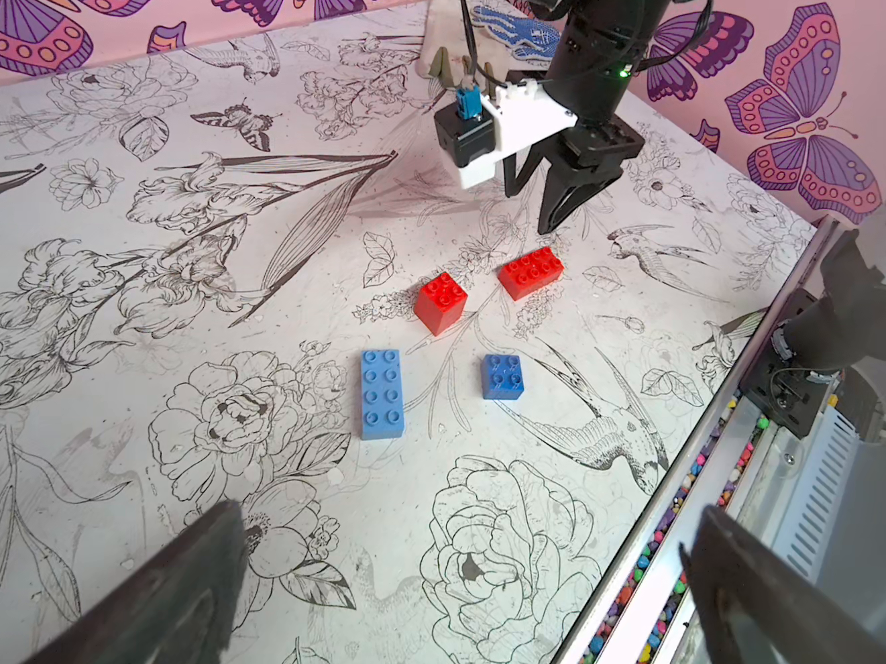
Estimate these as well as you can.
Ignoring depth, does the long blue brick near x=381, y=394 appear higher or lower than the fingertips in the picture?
higher
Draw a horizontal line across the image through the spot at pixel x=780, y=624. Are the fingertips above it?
yes
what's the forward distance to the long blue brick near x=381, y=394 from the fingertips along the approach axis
approx. 21.5 centimetres
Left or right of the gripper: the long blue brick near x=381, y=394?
left
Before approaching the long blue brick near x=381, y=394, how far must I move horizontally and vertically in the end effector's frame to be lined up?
7.0 centimetres left, 15.3 centimetres down
